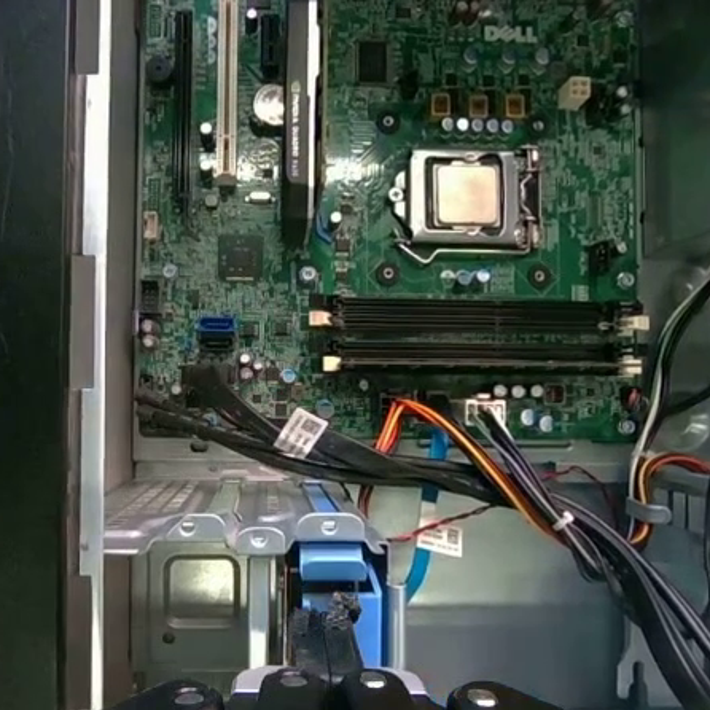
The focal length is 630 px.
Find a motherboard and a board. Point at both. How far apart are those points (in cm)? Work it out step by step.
Motherboard: pixel (390, 187), depth ≈ 30.7 cm
Board: pixel (522, 51), depth ≈ 31.1 cm
Difference in the image plane ≈ 9.6 cm
Depth difference = 31.1 - 30.7 = 0.4 cm
Total distance = sqrt(difference in the image plane^2 + depth difference^2) = sqrt(9.6^2 + 0.4^2) = 9.6 cm
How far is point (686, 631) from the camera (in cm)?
22.6
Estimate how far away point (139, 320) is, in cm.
29.5
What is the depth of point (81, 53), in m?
0.150
